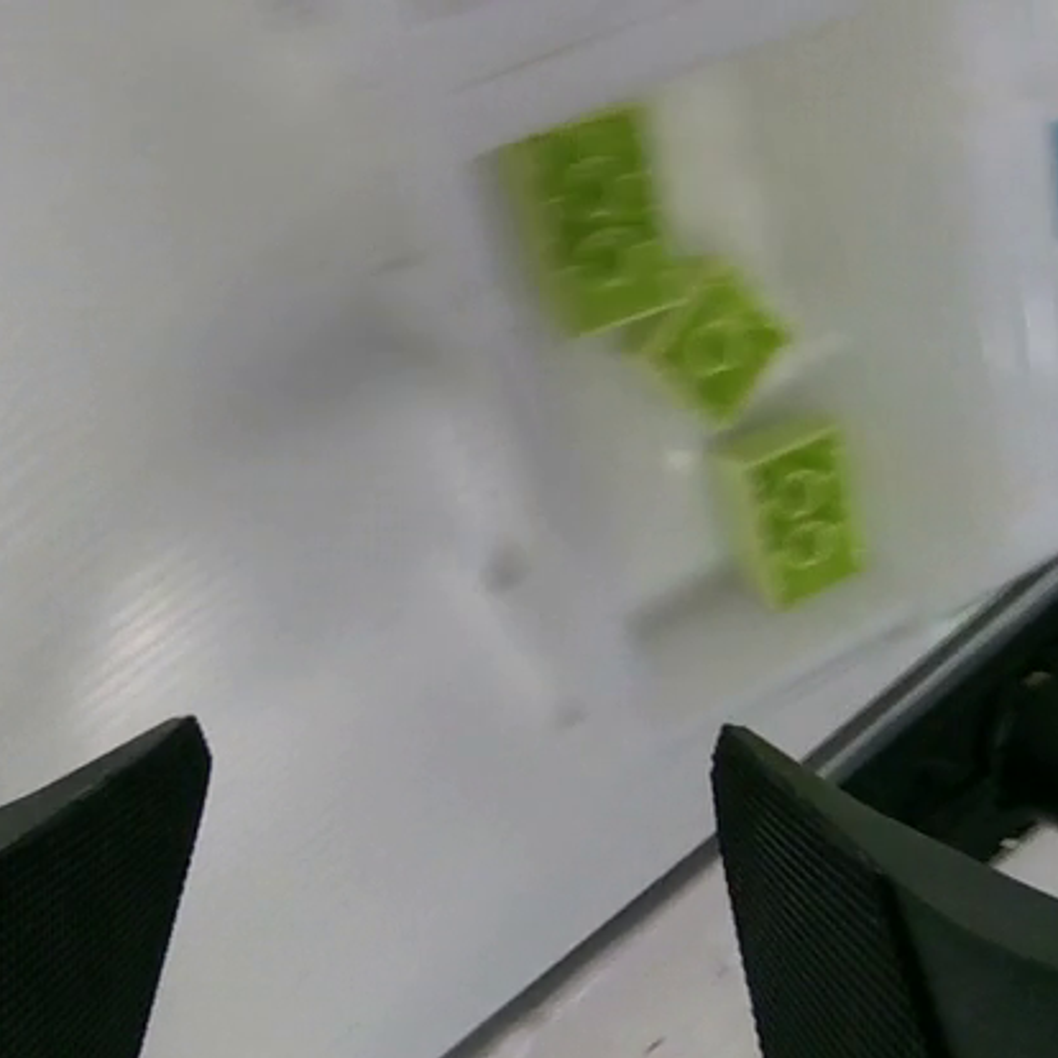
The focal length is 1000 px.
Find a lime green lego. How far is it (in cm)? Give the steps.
Position in the image: (785, 497)
Edges: (772, 428), (808, 595)
Size in the image = sqrt((808 - 772)^2 + (595 - 428)^2) = 171 px
Real size ≈ 4.9 cm
Depth = focal length * real size / size in the image = 1000 * 4.9 / 171 = 28.7 cm
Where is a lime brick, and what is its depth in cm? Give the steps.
Position in the image: (716, 343)
Edges: (671, 387), (758, 301)
Size in the image = sqrt((758 - 671)^2 + (387 - 301)^2) = 122 px
Real size ≈ 3.1 cm
Depth = focal length * real size / size in the image = 1000 * 3.1 / 122 = 25.4 cm
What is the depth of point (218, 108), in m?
0.219
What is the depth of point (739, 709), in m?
0.322
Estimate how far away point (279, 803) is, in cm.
28.2
